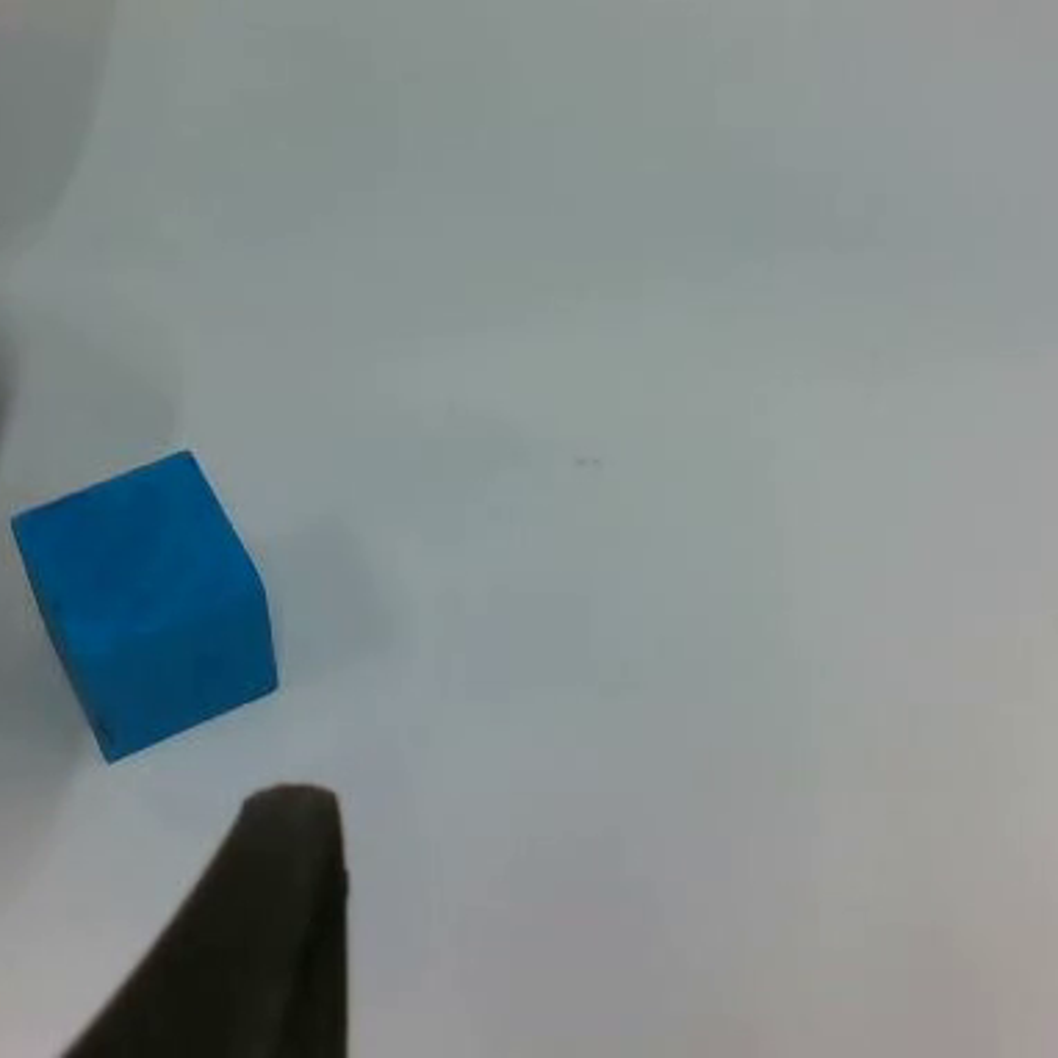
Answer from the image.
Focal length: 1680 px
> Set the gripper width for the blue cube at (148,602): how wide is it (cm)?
5.1 centimetres
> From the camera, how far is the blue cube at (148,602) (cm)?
40.6 centimetres
